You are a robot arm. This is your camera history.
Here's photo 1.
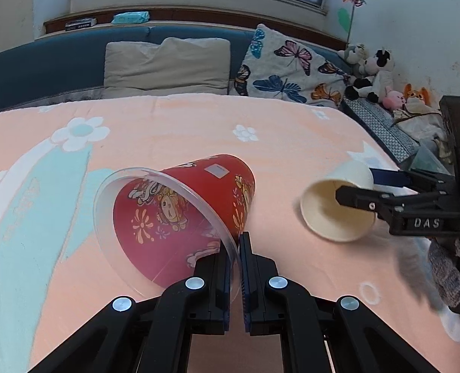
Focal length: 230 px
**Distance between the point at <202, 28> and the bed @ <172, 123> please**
34.6 inches

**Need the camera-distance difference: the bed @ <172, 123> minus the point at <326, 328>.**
11.1 inches

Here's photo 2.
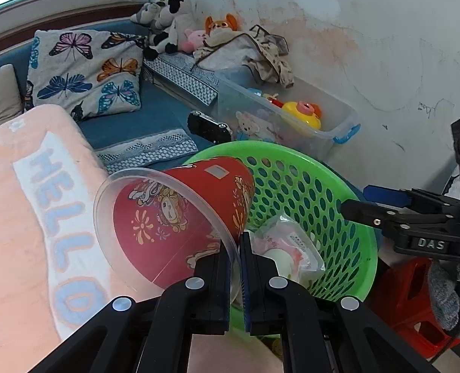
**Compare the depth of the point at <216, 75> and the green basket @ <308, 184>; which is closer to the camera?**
The green basket @ <308, 184>

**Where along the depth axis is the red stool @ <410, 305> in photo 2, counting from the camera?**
22.0 inches

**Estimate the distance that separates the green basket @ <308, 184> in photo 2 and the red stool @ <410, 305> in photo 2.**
27.5 inches

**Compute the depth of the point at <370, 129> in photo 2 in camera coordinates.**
27.8 inches

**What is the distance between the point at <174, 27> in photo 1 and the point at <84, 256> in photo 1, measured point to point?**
43.2 inches

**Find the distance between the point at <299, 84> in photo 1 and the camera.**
39.6 inches

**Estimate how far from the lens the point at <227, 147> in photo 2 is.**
12.8 inches

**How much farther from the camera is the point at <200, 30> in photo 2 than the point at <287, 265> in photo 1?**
29.2 inches

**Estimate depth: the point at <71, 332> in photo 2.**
5.5 inches

